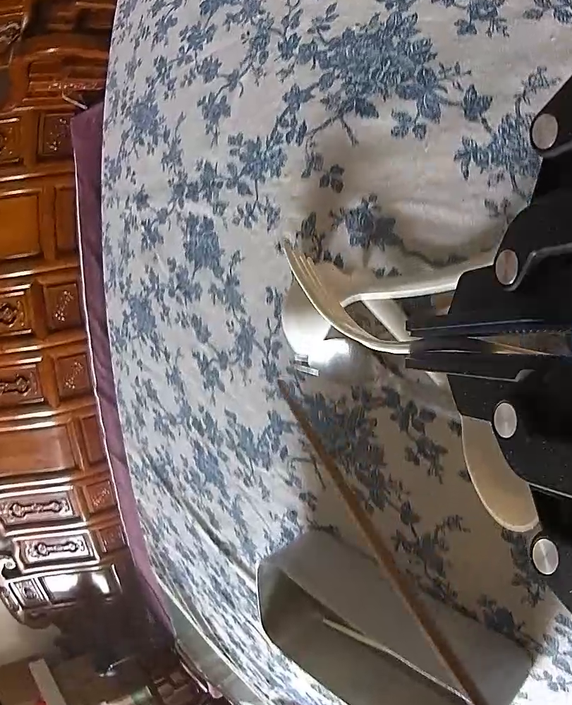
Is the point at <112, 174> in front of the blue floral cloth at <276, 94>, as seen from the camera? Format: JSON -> {"estimate": false}
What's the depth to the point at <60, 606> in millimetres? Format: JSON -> {"estimate_mm": 1493}
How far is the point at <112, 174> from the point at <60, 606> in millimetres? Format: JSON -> {"estimate_mm": 1850}
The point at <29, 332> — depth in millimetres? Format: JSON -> {"estimate_mm": 1110}
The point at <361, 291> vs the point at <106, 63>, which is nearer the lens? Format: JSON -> {"estimate": "point at <361, 291>"}
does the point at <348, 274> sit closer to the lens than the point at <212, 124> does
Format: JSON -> {"estimate": true}
